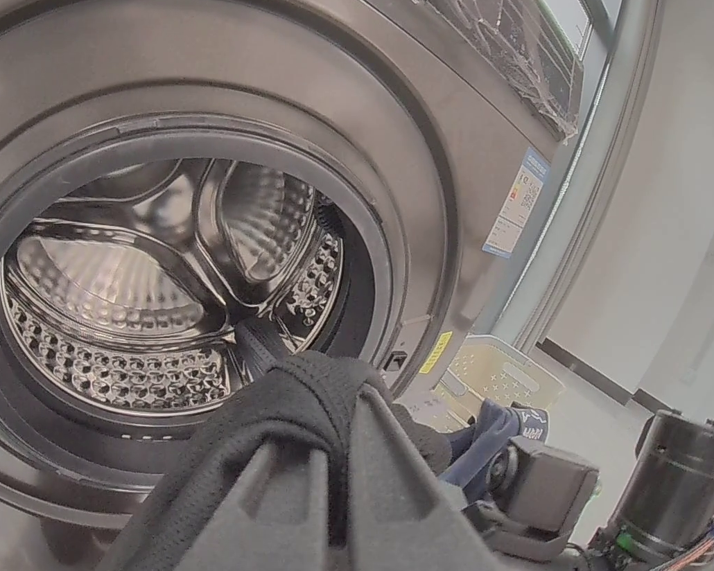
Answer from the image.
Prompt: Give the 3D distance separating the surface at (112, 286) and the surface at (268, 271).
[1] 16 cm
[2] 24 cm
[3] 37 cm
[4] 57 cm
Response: [2]

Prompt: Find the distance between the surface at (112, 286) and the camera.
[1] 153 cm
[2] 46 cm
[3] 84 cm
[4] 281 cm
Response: [2]

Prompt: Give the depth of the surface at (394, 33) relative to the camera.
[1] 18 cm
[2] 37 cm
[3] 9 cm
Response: [1]

